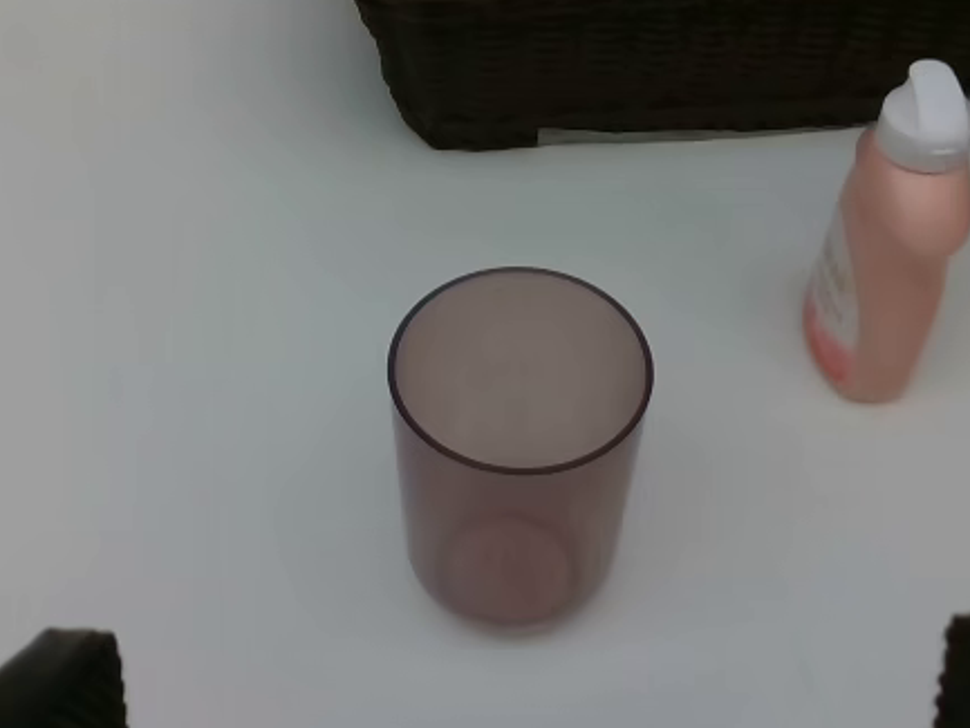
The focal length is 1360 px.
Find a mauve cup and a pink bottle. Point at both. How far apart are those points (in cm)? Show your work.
Mauve cup: at (520, 370), depth ~ 40.0 cm
Pink bottle: at (906, 209), depth ~ 41.3 cm
Gap across the image ~ 12.6 cm
Depth gap = 41.3 - 40.0 = 1.3 cm
Straight-line distance = sqrt(gap across the image**2 + depth gap**2) = sqrt(12.6**2 + 1.3**2) = 12.7 cm
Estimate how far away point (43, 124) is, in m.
0.555
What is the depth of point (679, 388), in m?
0.476
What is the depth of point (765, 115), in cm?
55.3
